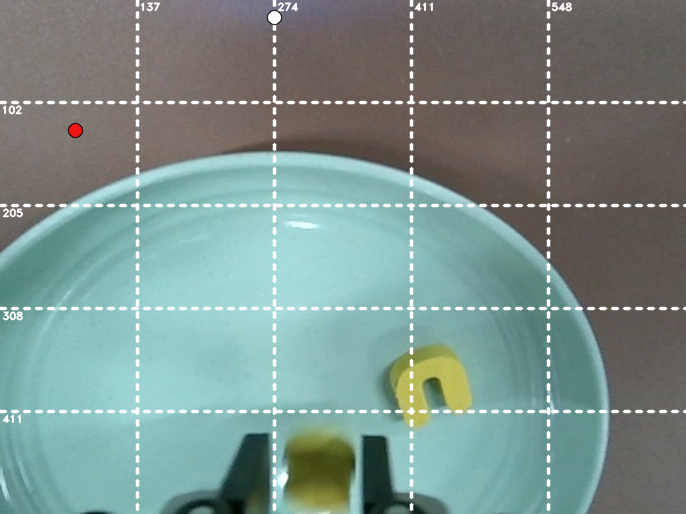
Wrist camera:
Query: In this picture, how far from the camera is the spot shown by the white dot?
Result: Looks like 5.7 inches.
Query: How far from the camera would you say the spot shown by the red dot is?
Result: Approximately 6.0 inches.
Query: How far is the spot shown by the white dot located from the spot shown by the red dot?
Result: 2.3 inches or so.
